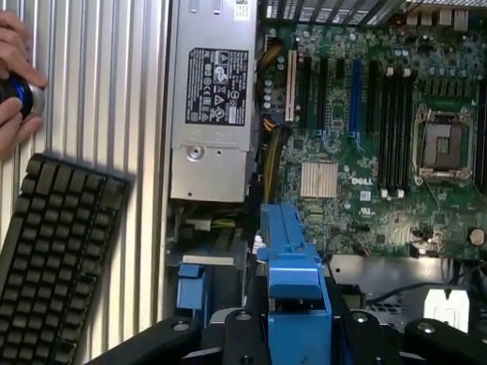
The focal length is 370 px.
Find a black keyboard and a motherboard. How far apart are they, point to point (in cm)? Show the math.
Black keyboard: pixel (44, 264), depth: about 44.8 cm
Motherboard: pixel (395, 152), depth: about 46.4 cm
Difference across the image: about 45.7 cm
Depth difference = 46.4 - 44.8 = 1.6 cm
Distance = sqrt(difference across the image^2 + depth difference^2) = sqrt(45.7^2 + 1.6^2) = 45.7 cm
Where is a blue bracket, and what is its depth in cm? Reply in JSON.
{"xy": [292, 276], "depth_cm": 12.5}
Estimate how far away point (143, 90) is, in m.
0.480
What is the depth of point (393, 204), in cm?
46.6
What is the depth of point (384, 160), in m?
0.463
